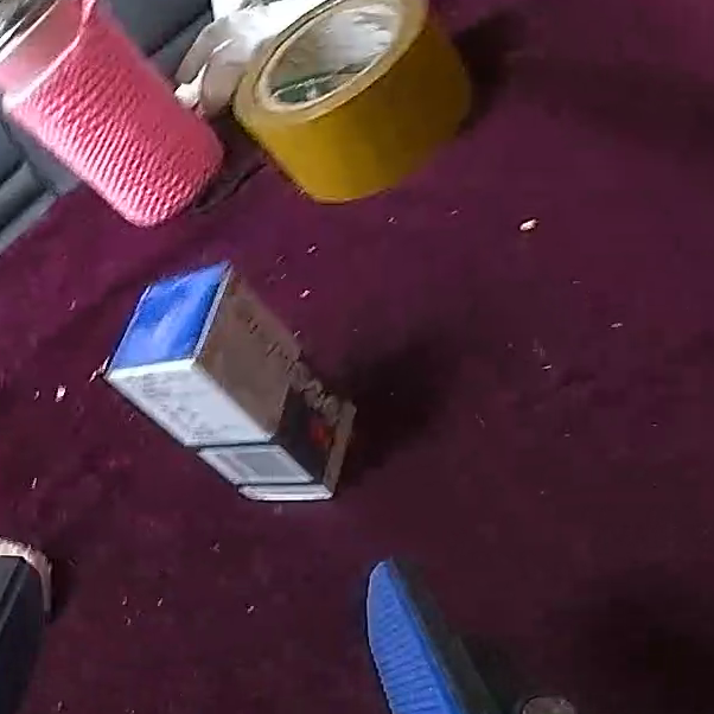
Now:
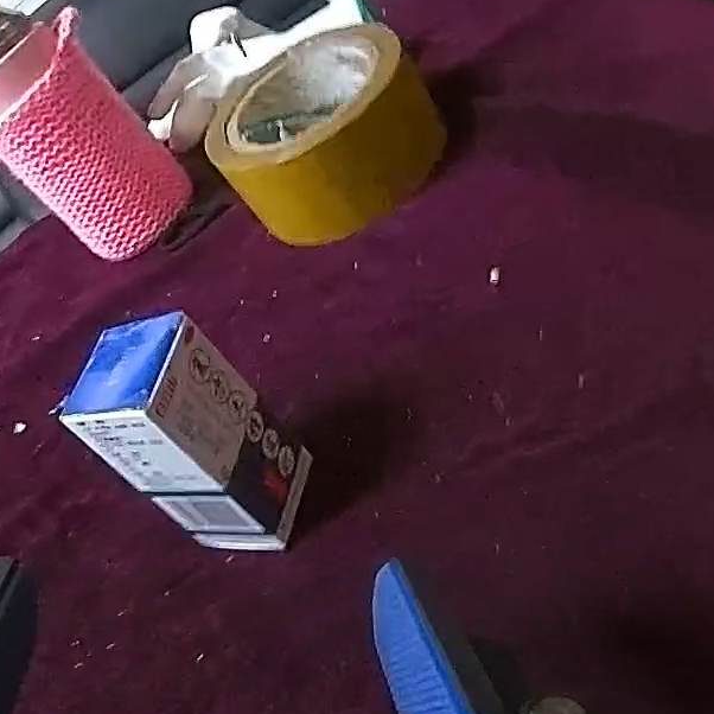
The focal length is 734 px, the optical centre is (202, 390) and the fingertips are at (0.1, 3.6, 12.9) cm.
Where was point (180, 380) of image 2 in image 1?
[226, 332]
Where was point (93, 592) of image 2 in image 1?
[139, 550]
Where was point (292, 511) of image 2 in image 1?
[338, 460]
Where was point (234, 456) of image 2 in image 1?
[280, 406]
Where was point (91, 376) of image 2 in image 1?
[136, 333]
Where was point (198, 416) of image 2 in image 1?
[244, 367]
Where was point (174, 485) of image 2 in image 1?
[222, 437]
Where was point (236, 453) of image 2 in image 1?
[282, 404]
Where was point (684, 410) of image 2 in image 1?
out of view
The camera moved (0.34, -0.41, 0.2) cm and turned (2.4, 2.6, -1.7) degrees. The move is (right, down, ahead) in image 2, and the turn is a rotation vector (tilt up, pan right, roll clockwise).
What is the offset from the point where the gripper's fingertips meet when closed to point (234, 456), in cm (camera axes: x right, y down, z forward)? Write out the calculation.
Same point in image 1: (280, 406)
Lens distortion: too large to triangulate
Depth ~ 21.2 cm
Right of the camera = (x - centre x) * depth / focal length = (234 - 202) * 21.2 / 734 = 0.9 cm
Down from the camera = (y - centre y) * depth / focal length = (456 - 390) * 21.2 / 734 = 1.9 cm
From the fingertips = (right, down, depth) - fingertips = (0.9, 1.9, 21.2) - (0.1, 3.6, 12.9) = (0.8, -1.7, 8.3) cm
Would the fingertips close on that exact spot? no
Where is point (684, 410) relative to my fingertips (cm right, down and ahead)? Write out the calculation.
Same point in image 1: out of view, so can't triangulate
Depth ~ 16.4 cm
Right of the camera ~ 12.8 cm
Down from the camera ~ 0.5 cm
From the fingertips = (right, down, depth) - fingertips = (12.8, 0.5, 16.4) - (0.1, 3.6, 12.9) = (12.7, -3.1, 3.5) cm
Would the fingertips close on that exact spot? no
